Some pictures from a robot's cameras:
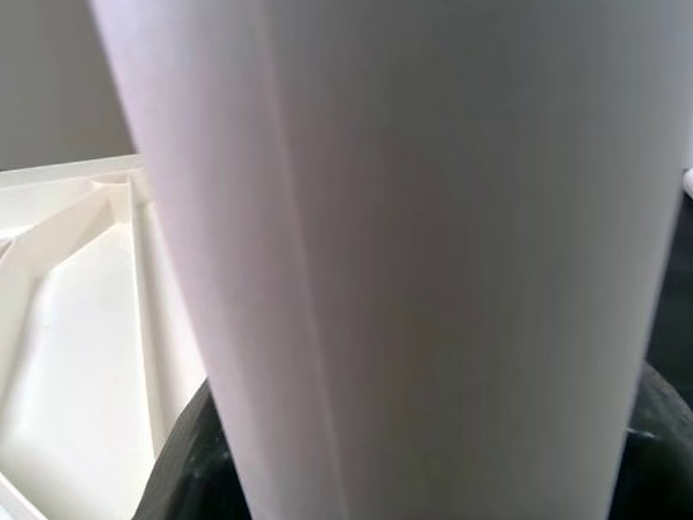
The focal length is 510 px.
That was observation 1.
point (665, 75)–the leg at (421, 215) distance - 2.6 cm
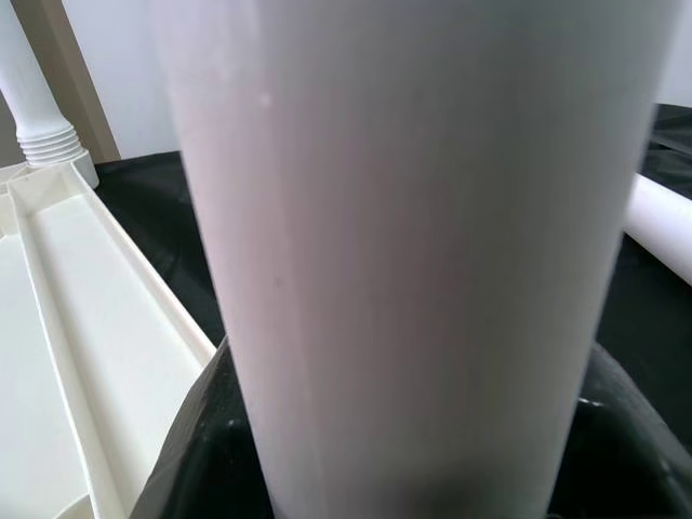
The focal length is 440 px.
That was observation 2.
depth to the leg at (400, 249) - 4.6 cm
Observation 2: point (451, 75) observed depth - 3.9 cm
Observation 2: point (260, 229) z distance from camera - 4.8 cm
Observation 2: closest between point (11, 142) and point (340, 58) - point (340, 58)
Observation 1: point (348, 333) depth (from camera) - 5.1 cm
